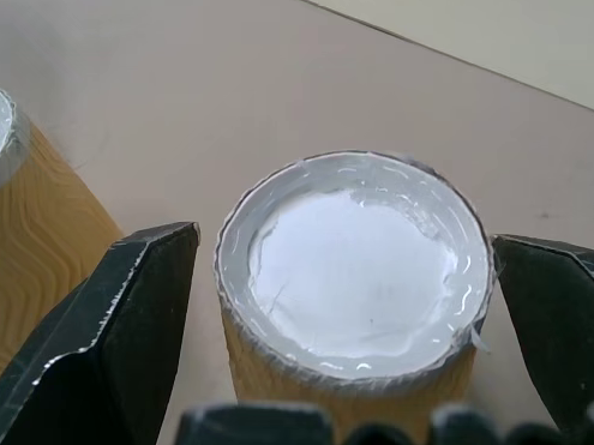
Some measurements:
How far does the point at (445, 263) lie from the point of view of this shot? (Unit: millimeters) 91
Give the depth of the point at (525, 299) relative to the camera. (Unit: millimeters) 91
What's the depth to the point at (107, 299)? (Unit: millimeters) 65
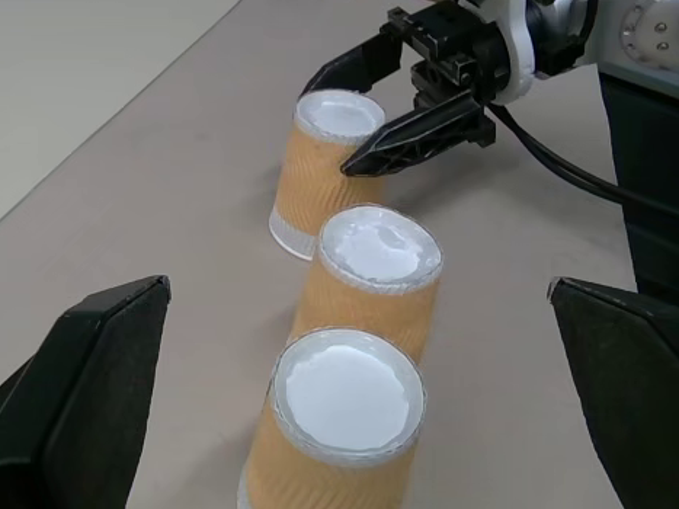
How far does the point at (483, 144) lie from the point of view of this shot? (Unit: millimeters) 333
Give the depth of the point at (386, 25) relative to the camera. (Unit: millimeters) 361
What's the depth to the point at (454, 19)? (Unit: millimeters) 333
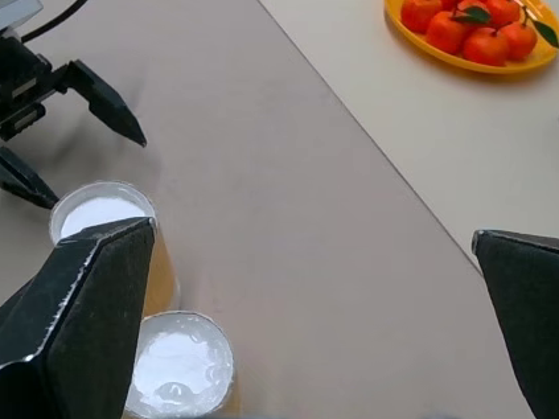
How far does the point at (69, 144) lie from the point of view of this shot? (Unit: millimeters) 388
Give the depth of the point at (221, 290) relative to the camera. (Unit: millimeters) 337
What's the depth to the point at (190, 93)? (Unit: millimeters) 445
